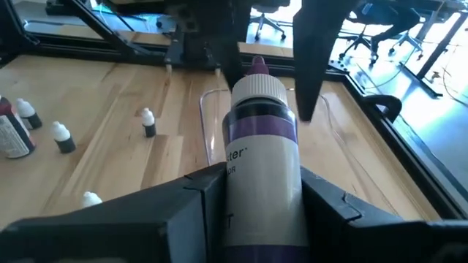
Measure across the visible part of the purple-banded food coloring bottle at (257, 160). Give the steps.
True size ≈ 2.7 cm
Endpoints: (227, 160), (299, 160)
Size in pixels = 299 − 227 = 72 px
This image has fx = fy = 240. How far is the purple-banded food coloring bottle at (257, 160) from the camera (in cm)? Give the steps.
Distance = focal length × true size ÷ size in pixels = 240 × 2.7 ÷ 72 = 9.0 cm
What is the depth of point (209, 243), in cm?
6.7
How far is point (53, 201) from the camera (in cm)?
27.3
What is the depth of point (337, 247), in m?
0.06
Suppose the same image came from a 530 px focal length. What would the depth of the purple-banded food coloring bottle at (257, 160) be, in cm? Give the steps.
Distance = focal length × true size ÷ size in pixels = 530 × 2.7 ÷ 72 = 19.9 cm
